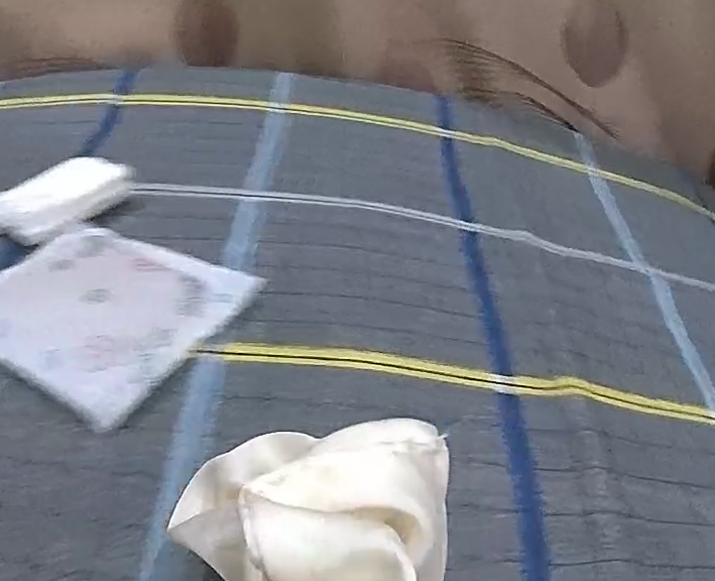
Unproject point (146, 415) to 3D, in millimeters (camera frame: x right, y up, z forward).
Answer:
(-67, -38, 185)

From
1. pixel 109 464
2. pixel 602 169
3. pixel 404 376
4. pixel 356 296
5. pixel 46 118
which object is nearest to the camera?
pixel 109 464

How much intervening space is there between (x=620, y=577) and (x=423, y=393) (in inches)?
3.53

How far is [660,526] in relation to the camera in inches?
7.07

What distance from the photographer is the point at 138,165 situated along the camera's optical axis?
1.049 feet

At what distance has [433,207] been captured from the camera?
0.32m

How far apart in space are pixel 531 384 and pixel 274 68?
0.971 ft

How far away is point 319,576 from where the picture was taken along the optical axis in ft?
0.31

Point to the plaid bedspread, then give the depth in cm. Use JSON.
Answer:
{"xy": [662, 480], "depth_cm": 19.6}

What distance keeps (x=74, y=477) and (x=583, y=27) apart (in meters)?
0.43

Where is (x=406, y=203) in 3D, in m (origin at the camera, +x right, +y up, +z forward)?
(0.025, 0.045, 0.317)

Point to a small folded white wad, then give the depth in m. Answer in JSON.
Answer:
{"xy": [54, 202], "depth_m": 0.254}

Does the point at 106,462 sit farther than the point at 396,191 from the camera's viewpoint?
No

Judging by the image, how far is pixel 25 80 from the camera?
39.0cm

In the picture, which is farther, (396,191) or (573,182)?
(573,182)

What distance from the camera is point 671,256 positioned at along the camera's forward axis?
1.114 feet

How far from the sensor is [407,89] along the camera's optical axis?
426 millimetres

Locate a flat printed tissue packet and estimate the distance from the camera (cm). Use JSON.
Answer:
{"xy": [102, 323], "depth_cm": 19.5}

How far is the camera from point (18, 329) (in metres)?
0.19

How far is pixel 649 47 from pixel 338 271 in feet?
1.08
